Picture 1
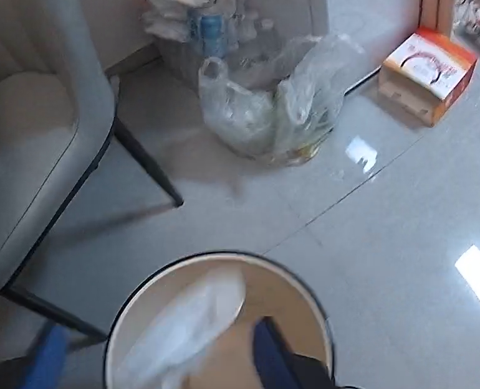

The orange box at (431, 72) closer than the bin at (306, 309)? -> No.
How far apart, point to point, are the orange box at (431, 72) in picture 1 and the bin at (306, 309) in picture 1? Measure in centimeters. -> 83.3 centimetres.
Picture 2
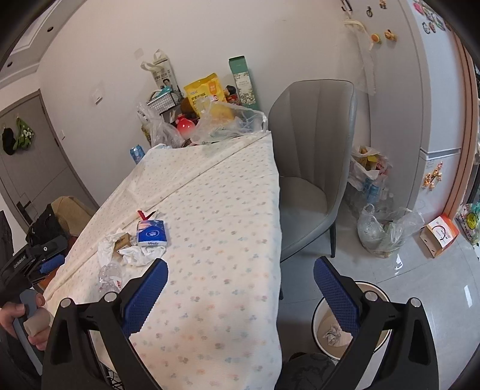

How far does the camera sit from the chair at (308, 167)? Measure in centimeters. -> 78.9 centimetres.
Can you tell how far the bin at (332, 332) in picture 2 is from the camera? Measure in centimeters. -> 48.3 centimetres.
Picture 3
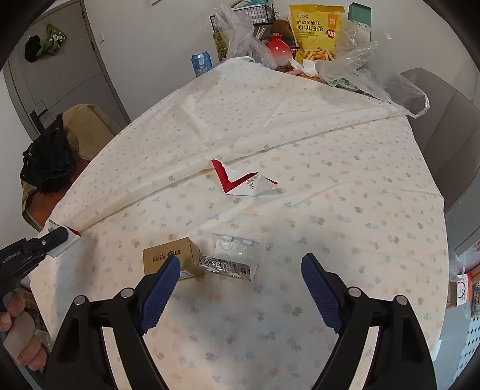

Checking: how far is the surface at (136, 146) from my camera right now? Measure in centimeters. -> 31.9 centimetres.
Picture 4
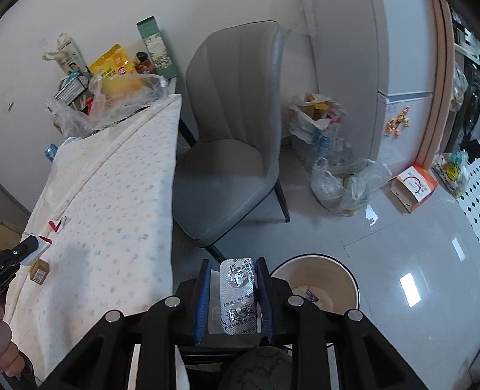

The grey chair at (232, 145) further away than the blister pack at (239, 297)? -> Yes.
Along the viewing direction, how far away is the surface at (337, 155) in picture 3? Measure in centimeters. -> 21.5 centimetres.
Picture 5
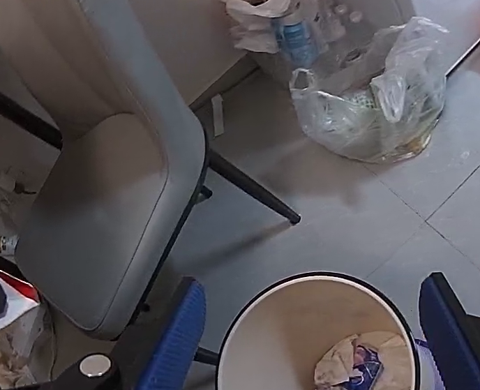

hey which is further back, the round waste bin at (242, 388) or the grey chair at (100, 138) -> The grey chair.
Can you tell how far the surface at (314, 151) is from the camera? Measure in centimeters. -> 111.0 centimetres.
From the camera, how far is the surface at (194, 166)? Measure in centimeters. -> 70.6 centimetres.
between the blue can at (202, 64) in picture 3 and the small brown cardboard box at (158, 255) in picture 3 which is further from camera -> The blue can.
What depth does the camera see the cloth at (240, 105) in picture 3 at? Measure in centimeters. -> 33.8 centimetres.
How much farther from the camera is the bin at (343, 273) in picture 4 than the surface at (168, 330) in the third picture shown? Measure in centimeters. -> 28.8 centimetres.
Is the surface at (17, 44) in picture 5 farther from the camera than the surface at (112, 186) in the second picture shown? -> No.
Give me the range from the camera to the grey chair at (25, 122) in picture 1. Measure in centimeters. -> 56.5 centimetres.
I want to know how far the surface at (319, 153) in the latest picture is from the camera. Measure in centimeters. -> 110.0 centimetres.
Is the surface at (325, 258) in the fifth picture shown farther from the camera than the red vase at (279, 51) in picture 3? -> Yes.
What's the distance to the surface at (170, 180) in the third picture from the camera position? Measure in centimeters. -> 21.5 centimetres.
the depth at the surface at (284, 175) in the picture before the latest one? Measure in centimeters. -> 120.2 centimetres.
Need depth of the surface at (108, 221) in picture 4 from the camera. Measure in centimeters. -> 25.9 centimetres.
